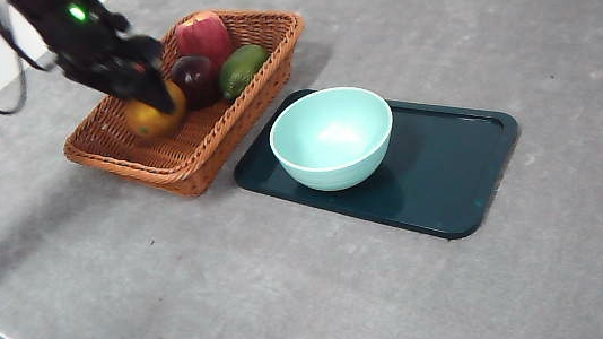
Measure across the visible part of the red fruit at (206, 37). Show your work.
Actual size ≈ 7.7 cm
Edge pixels: (176, 26), (232, 47)
Size in pixels = √((232 - 176)² + (47 - 26)²) = 60 px
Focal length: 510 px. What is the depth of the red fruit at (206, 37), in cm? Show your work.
Depth = focal length × actual size / size in pixels = 510 × 7.7 / 60 = 65.5 cm
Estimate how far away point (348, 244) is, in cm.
47.6
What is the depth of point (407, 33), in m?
0.65
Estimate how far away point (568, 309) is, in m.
0.39
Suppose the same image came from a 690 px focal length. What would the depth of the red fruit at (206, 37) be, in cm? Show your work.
Depth = focal length × actual size / size in pixels = 690 × 7.7 / 60 = 88.5 cm
